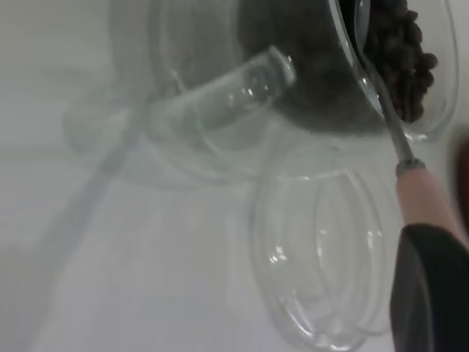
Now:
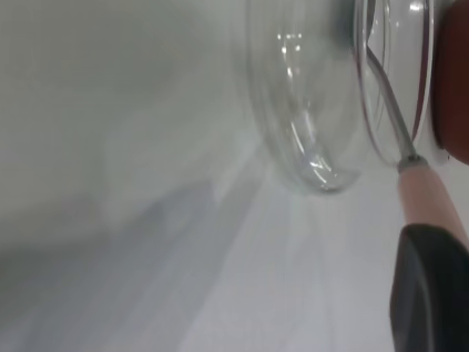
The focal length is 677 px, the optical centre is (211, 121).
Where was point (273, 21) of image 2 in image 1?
[289, 251]
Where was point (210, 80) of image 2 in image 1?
[251, 308]
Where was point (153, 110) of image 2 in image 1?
[218, 341]
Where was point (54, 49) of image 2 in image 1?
[158, 335]
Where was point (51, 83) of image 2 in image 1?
out of view
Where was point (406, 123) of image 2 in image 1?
hidden
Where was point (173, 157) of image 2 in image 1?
out of view
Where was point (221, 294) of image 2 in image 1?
out of view
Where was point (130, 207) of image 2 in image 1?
out of view
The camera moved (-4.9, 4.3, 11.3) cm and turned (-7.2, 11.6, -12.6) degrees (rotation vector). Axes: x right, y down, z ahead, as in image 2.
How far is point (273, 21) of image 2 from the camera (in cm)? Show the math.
Same point in image 1: (289, 251)
Lens distortion: small
With the camera's turn undone = (289, 251) rotated by (7.2, -11.6, 12.6) degrees = (132, 164)
Parallax in y = 164 − 21 = 143 px
Pixels from centre = 164 − 121 = 43 px
Depth = (focal length × move down − pixels from centre × move ahead) / parallax = (677 × 4.3 − 43 × 11.3) / 143 = (2911.1 − 485.9) / 143 = 2425.2 / 143 = 17.0 cm
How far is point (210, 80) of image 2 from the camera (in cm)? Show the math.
Same point in image 1: (251, 308)
Lens distortion: small
With the camera's turn undone = (251, 308) rotated by (7.2, -11.6, 12.6) degrees = (83, 211)
Parallax in y = 211 − 80 = 131 px
Pixels from centre = 211 − 121 = 90 px
Depth = (focal length × move down − pixels from centre × move ahead) / parallax = (677 × 4.3 − 90 × 11.3) / 131 = (2911.1 − 1017) / 131 = 1894.1 / 131 = 14.5 cm
